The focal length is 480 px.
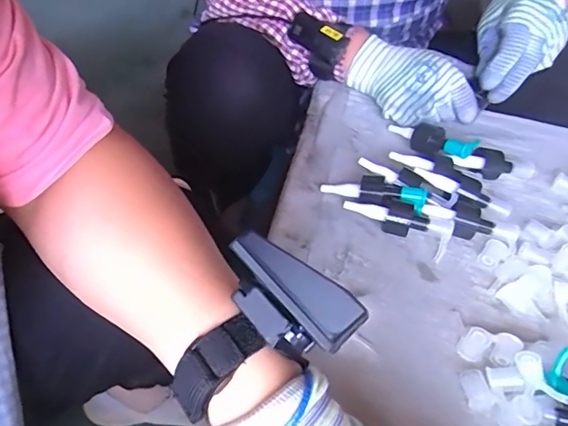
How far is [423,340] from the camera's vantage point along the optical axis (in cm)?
36.9

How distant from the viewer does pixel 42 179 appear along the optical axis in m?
0.281

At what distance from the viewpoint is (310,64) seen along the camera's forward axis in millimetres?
584

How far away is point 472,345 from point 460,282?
5.9cm

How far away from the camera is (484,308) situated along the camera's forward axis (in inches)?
15.71

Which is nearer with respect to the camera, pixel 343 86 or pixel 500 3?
pixel 500 3

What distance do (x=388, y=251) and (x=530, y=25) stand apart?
0.252m

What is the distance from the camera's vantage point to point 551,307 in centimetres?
40.2

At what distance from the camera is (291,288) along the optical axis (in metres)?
0.236

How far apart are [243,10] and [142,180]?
0.355 m

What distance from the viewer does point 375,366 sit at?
0.351 meters

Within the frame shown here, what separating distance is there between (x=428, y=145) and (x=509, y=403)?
0.252 m

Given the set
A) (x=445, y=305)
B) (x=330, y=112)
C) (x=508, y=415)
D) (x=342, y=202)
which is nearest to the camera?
(x=508, y=415)

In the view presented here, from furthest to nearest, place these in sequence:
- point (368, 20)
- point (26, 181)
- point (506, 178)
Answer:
1. point (368, 20)
2. point (506, 178)
3. point (26, 181)

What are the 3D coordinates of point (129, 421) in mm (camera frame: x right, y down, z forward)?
(-210, 281, 649)

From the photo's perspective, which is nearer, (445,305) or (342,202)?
(445,305)

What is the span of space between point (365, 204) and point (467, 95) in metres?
0.174

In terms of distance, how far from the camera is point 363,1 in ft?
1.927

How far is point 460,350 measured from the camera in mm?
368

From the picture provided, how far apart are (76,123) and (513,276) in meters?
0.351

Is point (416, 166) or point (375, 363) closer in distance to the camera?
point (375, 363)

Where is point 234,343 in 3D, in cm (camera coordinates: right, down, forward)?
(-2.4, 6.2, 23.3)

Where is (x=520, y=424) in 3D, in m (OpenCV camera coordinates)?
(0.147, 0.133, 0.333)
